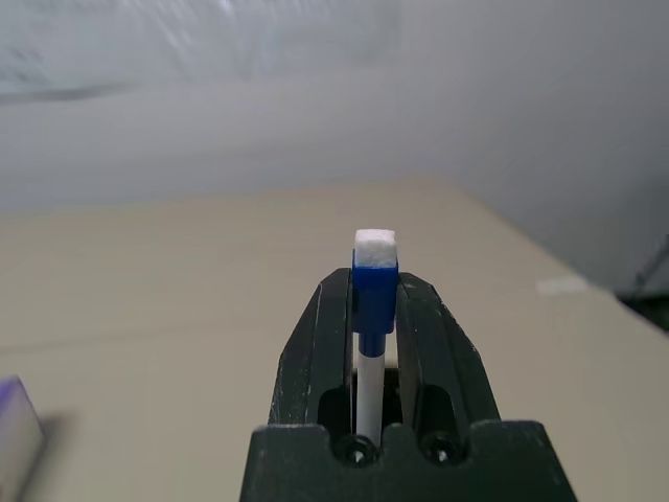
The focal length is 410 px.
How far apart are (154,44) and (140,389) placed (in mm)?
1000

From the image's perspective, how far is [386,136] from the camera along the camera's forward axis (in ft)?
3.987

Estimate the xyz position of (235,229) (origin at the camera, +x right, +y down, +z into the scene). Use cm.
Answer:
(-18.7, -4.6, 81.8)

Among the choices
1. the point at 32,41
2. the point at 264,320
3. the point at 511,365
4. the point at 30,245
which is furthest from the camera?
the point at 32,41

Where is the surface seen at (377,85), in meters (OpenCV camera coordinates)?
(0.134, -0.469, 1.152)

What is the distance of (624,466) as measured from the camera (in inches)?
10.85

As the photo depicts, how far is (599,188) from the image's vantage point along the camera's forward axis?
1345mm

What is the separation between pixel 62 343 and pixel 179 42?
0.893 meters

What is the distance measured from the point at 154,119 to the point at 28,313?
75.5 centimetres

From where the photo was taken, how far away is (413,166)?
1263 millimetres

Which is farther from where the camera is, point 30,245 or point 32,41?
point 32,41

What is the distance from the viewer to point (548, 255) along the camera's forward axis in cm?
59.4

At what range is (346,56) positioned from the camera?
1.116 meters

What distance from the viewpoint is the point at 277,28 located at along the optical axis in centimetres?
107.5

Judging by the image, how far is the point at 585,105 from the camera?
1218 mm

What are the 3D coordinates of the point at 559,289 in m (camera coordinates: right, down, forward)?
(0.281, 0.045, 0.503)

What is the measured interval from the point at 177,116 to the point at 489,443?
1.247 meters

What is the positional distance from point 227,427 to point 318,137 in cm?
99.0

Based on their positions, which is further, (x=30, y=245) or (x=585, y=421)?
(x=30, y=245)

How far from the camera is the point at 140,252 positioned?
2.433 feet

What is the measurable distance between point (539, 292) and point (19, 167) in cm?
138.1

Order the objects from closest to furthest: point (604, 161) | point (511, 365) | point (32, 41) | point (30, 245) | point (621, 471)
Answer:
1. point (621, 471)
2. point (511, 365)
3. point (30, 245)
4. point (32, 41)
5. point (604, 161)

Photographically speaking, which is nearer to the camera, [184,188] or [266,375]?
[266,375]
